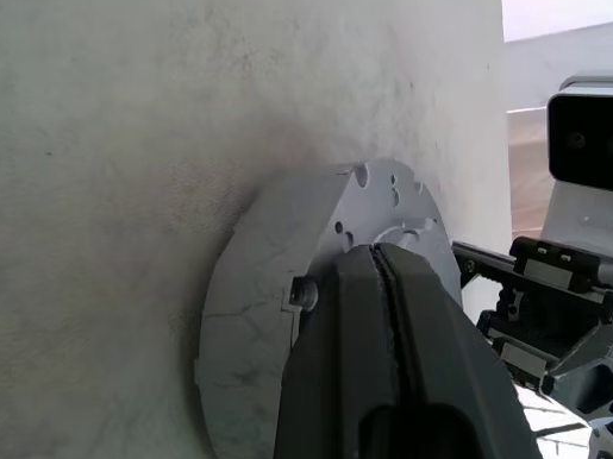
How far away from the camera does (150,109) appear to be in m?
0.10

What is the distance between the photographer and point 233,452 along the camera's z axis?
0.339 ft

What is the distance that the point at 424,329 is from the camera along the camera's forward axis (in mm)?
66

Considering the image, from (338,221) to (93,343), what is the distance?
2.13 inches

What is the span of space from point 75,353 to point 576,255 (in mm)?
178

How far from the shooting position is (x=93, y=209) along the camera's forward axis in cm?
8.8

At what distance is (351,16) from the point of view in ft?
0.60

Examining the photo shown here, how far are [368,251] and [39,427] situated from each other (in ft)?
0.22

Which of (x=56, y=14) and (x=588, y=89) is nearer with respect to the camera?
(x=56, y=14)

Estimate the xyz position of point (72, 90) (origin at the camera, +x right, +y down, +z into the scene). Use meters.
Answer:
(-0.043, -0.025, 0.085)

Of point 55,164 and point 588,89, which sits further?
point 588,89

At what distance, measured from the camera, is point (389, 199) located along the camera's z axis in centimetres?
12.7

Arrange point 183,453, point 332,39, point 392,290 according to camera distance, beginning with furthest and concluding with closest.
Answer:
point 332,39
point 183,453
point 392,290

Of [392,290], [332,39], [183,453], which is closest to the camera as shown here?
[392,290]

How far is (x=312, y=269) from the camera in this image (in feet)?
0.30

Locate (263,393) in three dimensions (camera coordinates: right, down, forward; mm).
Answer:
(-8, 32, 93)

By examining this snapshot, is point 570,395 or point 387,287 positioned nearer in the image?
point 387,287

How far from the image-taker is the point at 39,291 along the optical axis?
8.0 cm

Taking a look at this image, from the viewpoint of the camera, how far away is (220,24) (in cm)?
11.9

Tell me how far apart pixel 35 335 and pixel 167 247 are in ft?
0.10

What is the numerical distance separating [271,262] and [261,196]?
0.03m

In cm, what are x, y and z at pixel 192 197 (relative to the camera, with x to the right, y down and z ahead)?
(-2.6, -0.7, 10.9)

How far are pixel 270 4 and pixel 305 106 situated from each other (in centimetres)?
3.3
